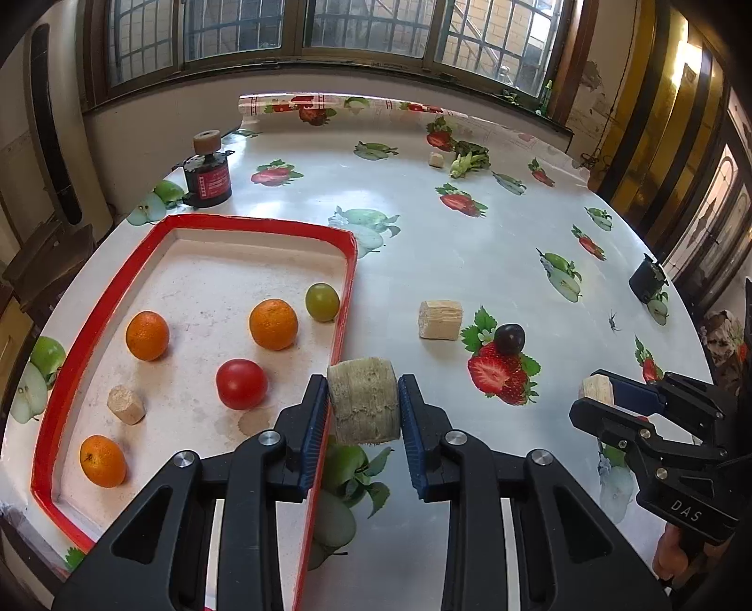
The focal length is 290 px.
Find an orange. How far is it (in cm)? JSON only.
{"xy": [272, 321], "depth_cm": 18.2}
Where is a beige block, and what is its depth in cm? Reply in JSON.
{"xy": [440, 317], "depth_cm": 20.9}
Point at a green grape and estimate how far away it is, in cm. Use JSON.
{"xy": [322, 302], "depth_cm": 20.6}
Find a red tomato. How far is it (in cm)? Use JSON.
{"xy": [241, 380], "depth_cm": 15.5}
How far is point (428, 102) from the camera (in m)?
1.01
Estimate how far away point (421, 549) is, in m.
0.12
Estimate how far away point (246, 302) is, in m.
0.22
